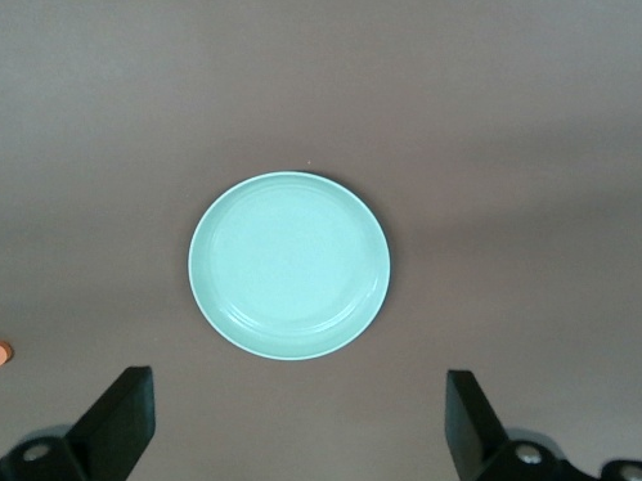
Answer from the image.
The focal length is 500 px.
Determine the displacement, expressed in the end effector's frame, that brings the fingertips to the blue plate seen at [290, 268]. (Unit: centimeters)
Measured from the fingertips in the gripper's own frame, the blue plate seen at [290, 268] lies 3.4 cm left, 4.9 cm down and 33.9 cm forward.
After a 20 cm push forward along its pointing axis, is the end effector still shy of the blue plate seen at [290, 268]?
Yes.
